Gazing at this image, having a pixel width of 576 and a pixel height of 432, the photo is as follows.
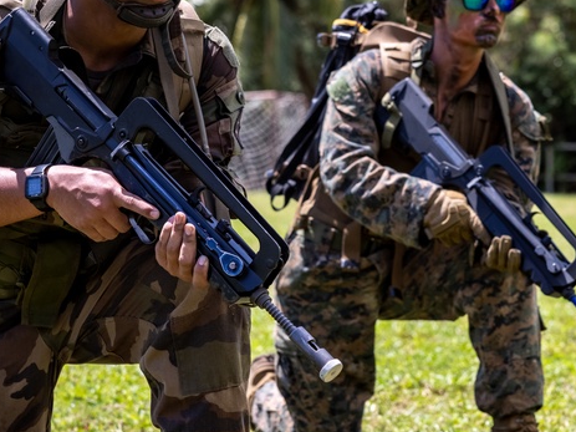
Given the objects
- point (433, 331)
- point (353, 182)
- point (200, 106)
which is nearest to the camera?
point (200, 106)

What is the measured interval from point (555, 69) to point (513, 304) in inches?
1129

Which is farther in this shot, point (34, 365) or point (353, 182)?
point (353, 182)

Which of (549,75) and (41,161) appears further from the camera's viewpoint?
(549,75)

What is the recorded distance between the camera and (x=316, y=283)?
19.7ft

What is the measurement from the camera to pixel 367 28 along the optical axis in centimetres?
644

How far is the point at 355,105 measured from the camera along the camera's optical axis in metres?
5.85

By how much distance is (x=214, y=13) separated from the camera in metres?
36.8

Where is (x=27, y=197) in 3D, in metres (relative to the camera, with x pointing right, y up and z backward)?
(-0.65, 0.05, -3.79)

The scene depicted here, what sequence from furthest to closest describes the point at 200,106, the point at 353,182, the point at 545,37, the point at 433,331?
the point at 545,37 → the point at 433,331 → the point at 353,182 → the point at 200,106

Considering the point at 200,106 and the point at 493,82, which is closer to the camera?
the point at 200,106

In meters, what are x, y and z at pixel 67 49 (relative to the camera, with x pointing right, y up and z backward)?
(-0.60, 0.45, -4.10)

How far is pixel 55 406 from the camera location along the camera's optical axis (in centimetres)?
706

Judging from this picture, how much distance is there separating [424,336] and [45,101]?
5.53 metres

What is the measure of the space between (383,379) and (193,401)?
377cm

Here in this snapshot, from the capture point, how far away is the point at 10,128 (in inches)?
166

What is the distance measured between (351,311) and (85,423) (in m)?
1.41

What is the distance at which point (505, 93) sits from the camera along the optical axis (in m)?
5.98

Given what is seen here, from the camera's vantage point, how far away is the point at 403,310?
20.1 ft

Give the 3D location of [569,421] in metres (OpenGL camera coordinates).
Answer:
(1.25, -0.91, -6.58)

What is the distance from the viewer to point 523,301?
575cm

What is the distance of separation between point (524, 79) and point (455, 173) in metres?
29.1

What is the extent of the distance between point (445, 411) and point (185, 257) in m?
3.59
